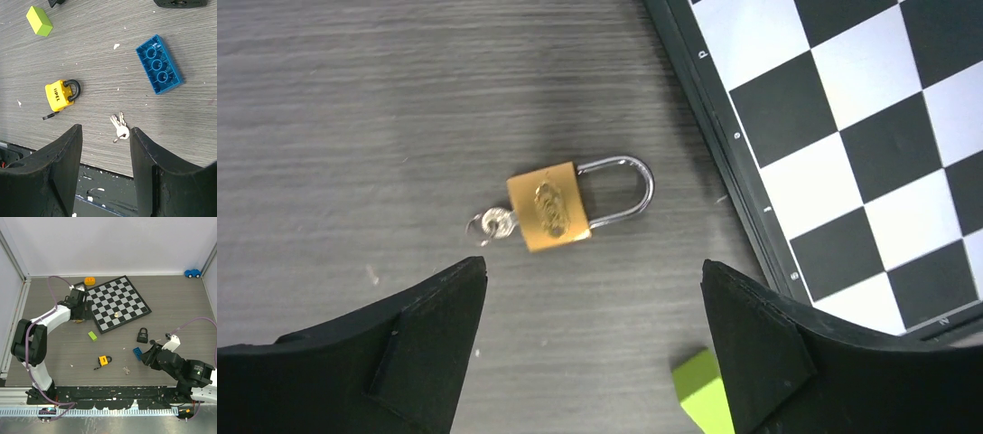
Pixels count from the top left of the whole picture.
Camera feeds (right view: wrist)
the chessboard at (750,172) horizontal side vs hand: Right
the small brass padlock at (550,206) horizontal side vs hand: Left
